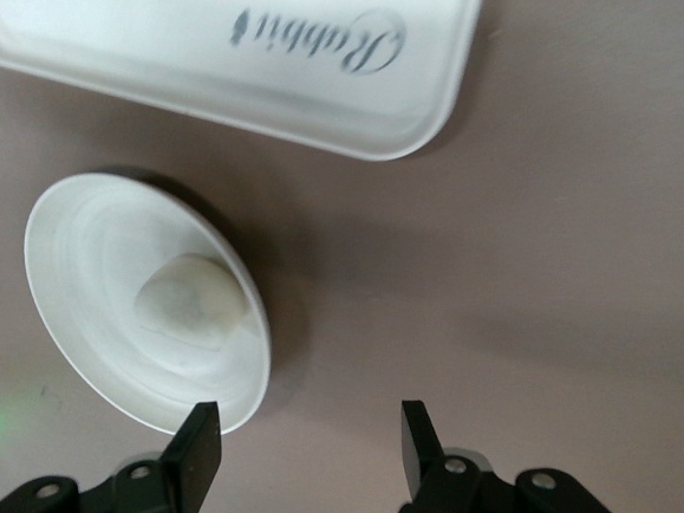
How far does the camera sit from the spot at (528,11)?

18.3cm

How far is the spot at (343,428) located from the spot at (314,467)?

5.3cm

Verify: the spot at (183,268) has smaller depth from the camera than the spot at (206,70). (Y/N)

N

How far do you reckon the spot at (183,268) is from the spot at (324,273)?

9.1cm

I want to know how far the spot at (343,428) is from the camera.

31.4cm

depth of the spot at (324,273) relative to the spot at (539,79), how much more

7.8cm

